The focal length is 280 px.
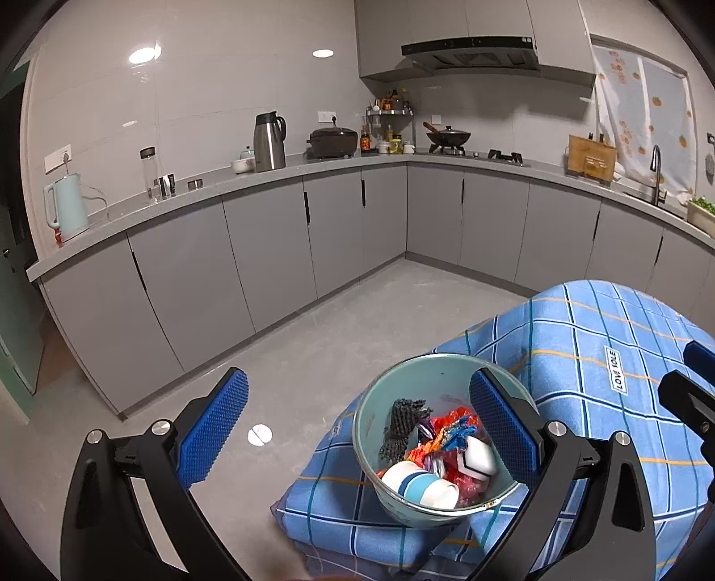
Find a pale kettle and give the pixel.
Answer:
[66, 208]

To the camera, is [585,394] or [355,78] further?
[355,78]

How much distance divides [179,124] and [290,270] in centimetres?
104.4

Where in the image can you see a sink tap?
(657,187)

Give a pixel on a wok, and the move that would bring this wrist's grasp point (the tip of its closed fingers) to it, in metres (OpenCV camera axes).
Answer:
[448, 134], offset (0.596, -1.090, 1.405)

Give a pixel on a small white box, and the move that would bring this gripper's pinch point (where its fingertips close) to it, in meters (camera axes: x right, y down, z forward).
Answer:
(479, 457), offset (0.162, 0.184, 0.165)

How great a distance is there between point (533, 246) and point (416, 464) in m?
1.444

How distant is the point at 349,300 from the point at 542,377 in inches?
53.00

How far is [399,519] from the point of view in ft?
0.944

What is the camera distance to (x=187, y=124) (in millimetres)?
1072

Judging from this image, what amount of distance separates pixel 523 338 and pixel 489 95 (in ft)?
6.675

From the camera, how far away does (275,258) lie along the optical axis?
118.7 centimetres

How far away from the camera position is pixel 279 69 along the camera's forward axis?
129.4cm

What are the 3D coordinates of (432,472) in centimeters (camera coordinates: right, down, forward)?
(11.4, 27.1, 34.7)

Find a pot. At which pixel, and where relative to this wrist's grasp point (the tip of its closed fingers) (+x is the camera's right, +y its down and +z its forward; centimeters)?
(332,140), offset (-15.1, -94.5, 132.5)

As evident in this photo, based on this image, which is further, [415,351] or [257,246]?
[415,351]

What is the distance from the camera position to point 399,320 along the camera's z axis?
1418mm

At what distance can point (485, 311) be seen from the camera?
4.676 ft

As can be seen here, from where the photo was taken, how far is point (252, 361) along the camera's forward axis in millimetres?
1186

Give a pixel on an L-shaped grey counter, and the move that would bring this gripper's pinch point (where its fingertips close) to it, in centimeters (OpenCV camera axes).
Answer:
[277, 174], offset (-32.9, -52.5, 89.5)

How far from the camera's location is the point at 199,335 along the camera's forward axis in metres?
1.010

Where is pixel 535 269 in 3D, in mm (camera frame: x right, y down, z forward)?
(1038, -145, 1375)

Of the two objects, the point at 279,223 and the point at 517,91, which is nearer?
the point at 279,223
